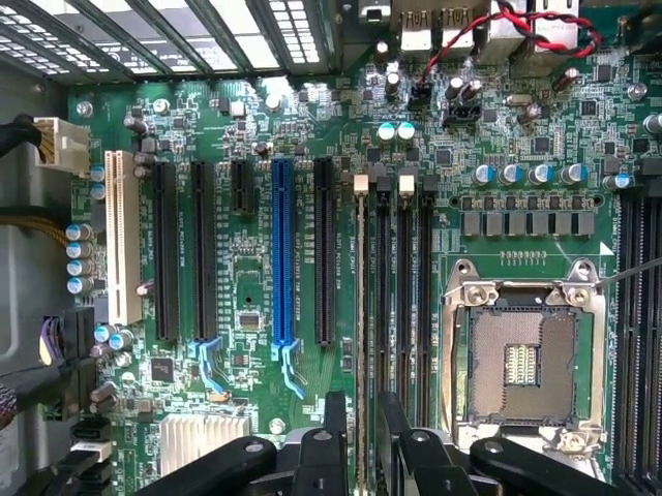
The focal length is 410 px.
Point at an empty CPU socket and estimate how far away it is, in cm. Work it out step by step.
Position in the image: (517, 363)
Endpoints: (522, 424), (525, 306)
Apparent size = √((525 - 522)² + (424 - 306)²) = 118 px
Physical size ≈ 5.8 cm
Depth = focal length × physical size / apparent size = 410 × 5.8 / 118 = 20.2 cm
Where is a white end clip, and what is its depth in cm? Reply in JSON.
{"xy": [361, 183], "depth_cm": 18.2}
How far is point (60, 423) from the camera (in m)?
0.215
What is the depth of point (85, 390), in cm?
20.9
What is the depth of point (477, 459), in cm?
9.4
